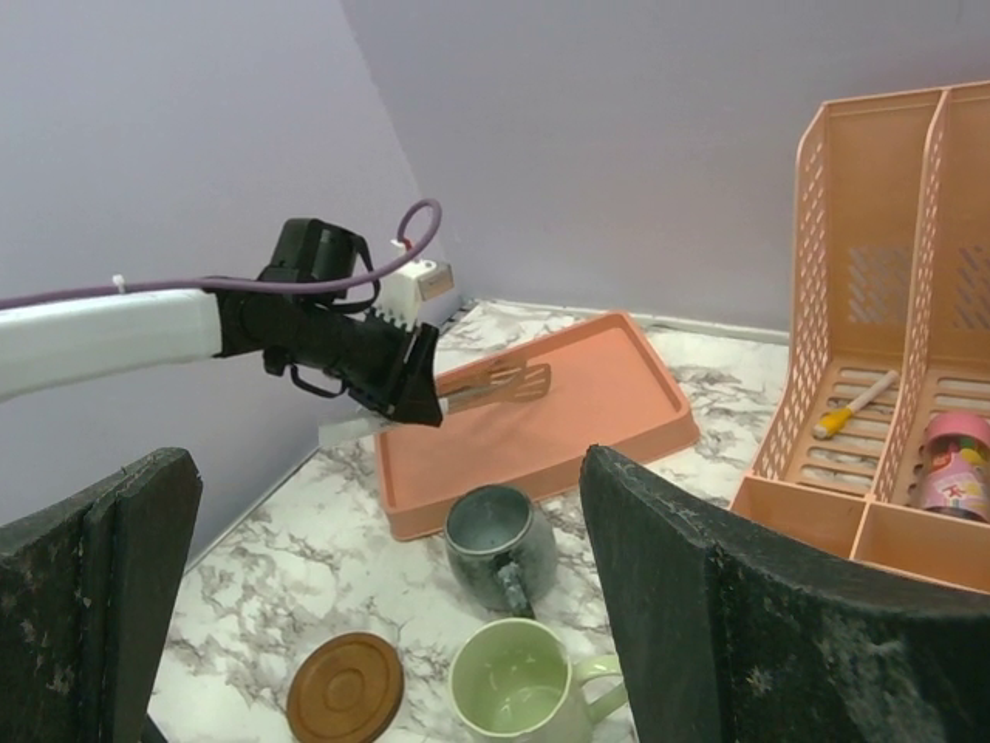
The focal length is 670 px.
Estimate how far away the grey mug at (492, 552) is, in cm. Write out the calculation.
Actual span ~ 9.3 cm
Edge pixels: (447, 552), (556, 552)
Span in pixels = 556 - 447 = 109 px
Distance from the camera = focal length * actual span / span in pixels = 670 * 9.3 / 109 = 57.2 cm
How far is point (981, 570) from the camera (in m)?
0.428
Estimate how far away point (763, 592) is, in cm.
7.2
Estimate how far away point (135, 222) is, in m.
0.750
